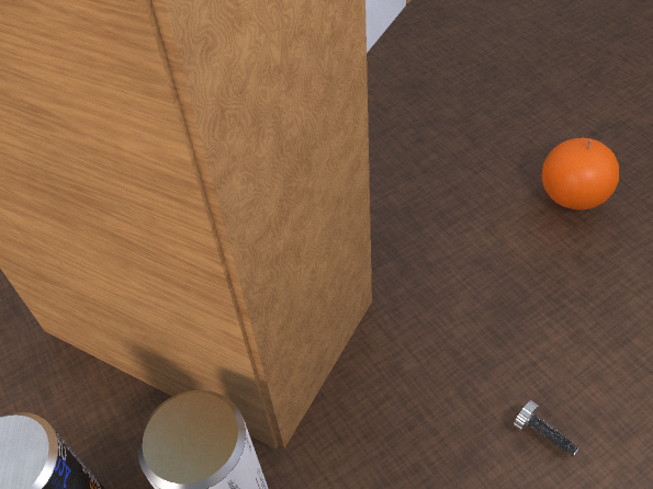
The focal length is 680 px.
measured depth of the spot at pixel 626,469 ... 50.0 cm
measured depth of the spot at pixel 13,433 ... 41.7 cm
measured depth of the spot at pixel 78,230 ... 41.0 cm
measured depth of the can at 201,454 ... 40.0 cm
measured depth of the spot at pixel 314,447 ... 52.6 cm
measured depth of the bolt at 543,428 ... 50.9 cm
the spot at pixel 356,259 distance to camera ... 52.8 cm
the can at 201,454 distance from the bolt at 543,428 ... 26.1 cm
